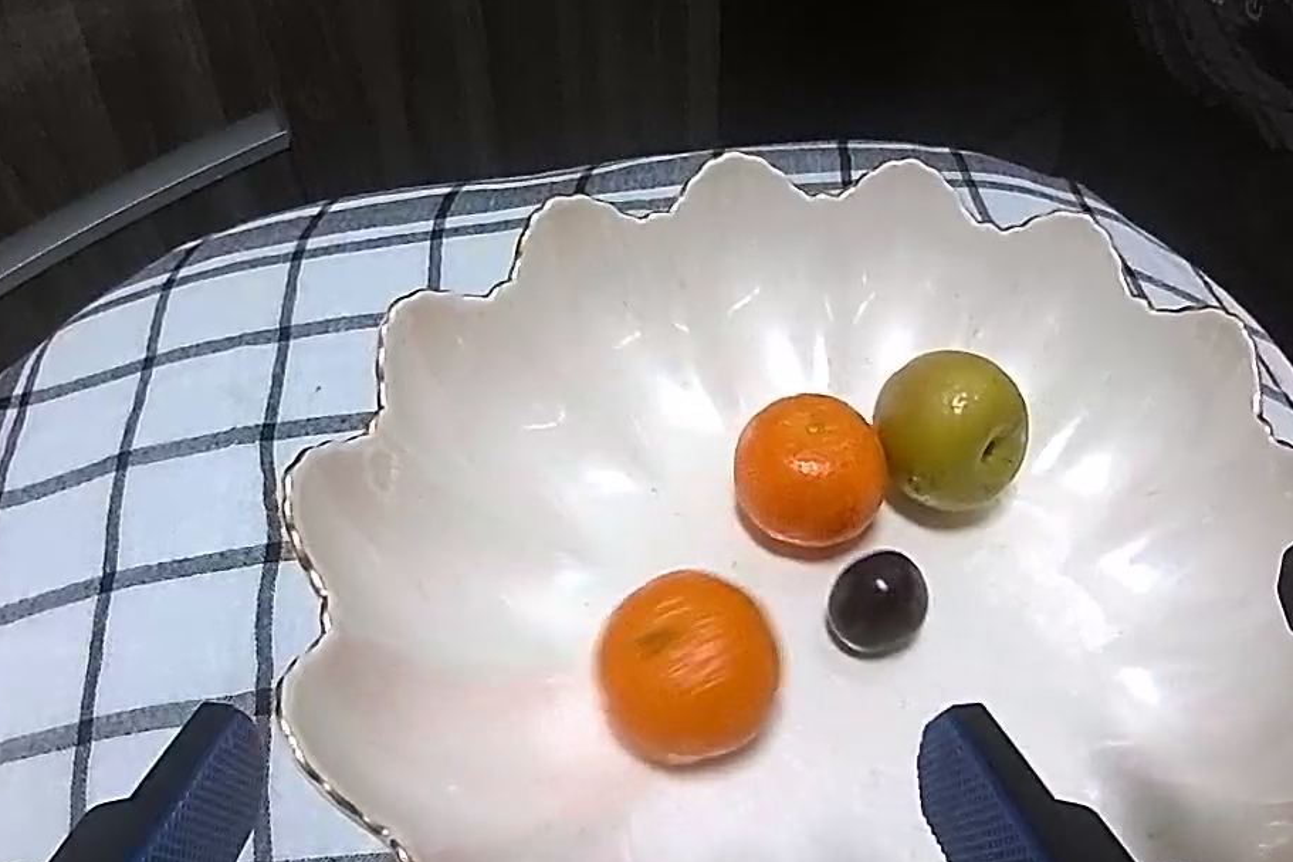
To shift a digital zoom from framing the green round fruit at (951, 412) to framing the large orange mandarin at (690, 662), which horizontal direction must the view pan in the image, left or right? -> left
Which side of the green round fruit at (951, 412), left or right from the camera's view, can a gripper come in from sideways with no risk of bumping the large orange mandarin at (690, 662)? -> right
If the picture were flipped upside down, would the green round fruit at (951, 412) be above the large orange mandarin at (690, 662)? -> no
